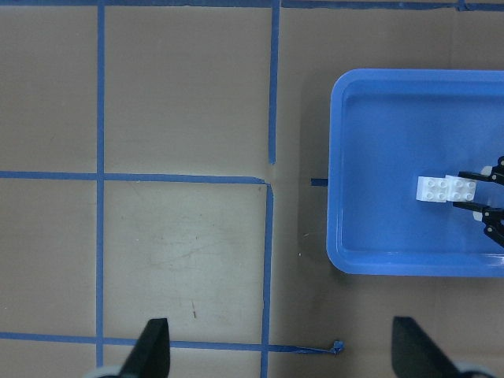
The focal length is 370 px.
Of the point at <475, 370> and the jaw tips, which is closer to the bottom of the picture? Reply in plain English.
The point at <475, 370> is nearer the bottom of the picture than the jaw tips.
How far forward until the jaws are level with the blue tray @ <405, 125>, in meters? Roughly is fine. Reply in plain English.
The axial distance from the jaws to the blue tray @ <405, 125> is 0.35 m.
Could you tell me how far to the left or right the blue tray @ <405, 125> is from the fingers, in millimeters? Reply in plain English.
Centering the tool tip on the blue tray @ <405, 125> calls for a sideways translation of 190 mm to the right.
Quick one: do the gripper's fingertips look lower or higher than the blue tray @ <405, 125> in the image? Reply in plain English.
In the image, the gripper's fingertips appear lower than the blue tray @ <405, 125>.
